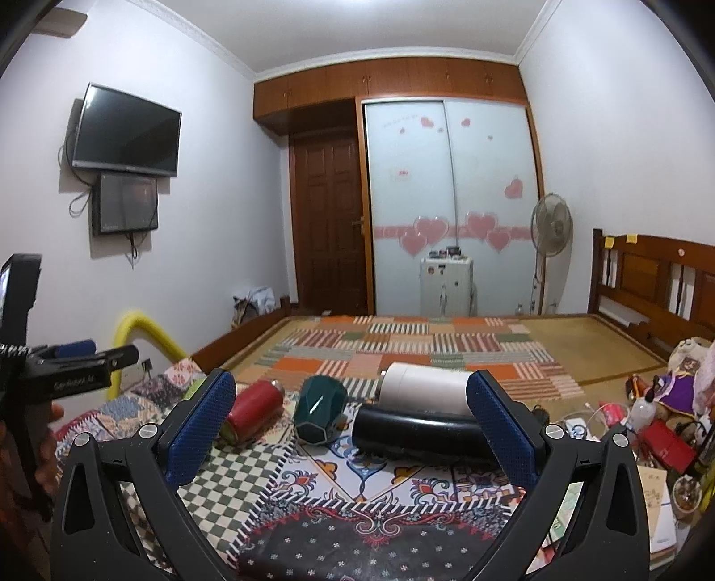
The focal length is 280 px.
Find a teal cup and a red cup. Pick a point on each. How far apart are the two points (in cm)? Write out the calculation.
Teal cup: pixel (320, 416), depth ≈ 32.2 cm
Red cup: pixel (255, 409), depth ≈ 34.6 cm
Difference across the image ≈ 9.4 cm
Depth difference = 34.6 − 32.2 = 2.4 cm
Straight-line distance = √(difference across the image² + depth difference²) = √(9.4² + 2.4²) = 9.7 cm
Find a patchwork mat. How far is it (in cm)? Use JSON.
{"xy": [402, 353], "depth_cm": 102.6}
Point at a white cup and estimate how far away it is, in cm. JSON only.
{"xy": [425, 387], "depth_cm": 33.0}
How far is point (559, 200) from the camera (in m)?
1.348
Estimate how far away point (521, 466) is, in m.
0.061
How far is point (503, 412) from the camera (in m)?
0.078
